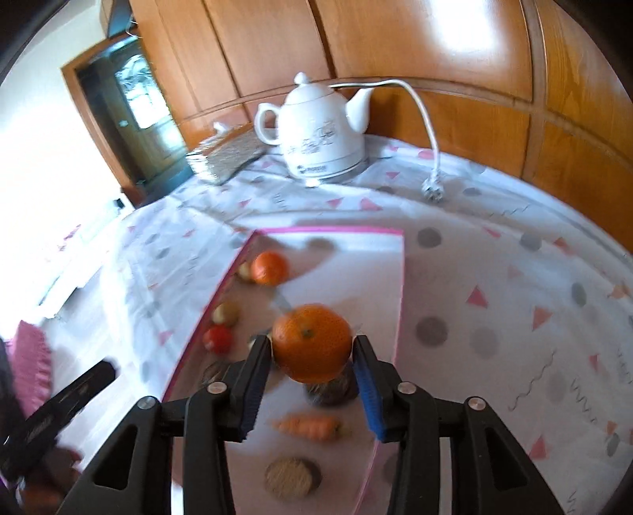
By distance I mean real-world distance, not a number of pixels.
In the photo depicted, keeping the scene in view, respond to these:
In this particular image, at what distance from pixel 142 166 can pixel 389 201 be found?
4.175 metres

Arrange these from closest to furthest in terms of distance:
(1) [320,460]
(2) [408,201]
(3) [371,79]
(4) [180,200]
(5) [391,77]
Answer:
1. (1) [320,460]
2. (2) [408,201]
3. (5) [391,77]
4. (3) [371,79]
5. (4) [180,200]

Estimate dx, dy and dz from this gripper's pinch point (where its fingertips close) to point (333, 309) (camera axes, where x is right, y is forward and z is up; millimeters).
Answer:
(20, 101, 5)

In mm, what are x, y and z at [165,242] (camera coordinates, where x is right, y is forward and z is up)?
(-296, 426, 69)

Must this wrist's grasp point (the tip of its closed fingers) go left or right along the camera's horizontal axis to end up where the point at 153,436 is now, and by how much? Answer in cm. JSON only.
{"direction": "left", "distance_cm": 4.7}

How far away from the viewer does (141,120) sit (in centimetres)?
260.9

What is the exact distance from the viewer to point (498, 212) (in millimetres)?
253

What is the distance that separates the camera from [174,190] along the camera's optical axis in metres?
0.624

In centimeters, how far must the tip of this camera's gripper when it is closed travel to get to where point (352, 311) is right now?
10.1

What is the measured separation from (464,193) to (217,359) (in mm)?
390

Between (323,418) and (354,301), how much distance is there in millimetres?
114

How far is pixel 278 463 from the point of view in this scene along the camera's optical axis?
127mm

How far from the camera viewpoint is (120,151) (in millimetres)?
2513

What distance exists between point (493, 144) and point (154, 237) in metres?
0.671

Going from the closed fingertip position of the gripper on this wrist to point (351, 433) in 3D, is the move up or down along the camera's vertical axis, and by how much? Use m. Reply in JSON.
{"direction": "down", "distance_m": 0.081}

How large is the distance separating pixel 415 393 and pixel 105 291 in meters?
0.597

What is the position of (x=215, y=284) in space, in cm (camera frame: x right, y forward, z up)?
(-12.6, 30.0, -1.0)

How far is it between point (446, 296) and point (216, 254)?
304mm

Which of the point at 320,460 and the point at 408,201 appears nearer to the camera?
the point at 320,460

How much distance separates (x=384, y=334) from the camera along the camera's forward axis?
199mm

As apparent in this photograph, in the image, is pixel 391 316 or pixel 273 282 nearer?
pixel 391 316

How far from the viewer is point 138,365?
0.803 ft

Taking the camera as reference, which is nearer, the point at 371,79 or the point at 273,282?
the point at 273,282

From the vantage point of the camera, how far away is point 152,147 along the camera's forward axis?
2902 mm

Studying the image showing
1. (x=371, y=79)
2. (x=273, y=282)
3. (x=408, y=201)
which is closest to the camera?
(x=273, y=282)

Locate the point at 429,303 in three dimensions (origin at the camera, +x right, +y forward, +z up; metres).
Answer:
(0.111, 0.209, -0.026)

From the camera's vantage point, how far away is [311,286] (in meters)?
0.254
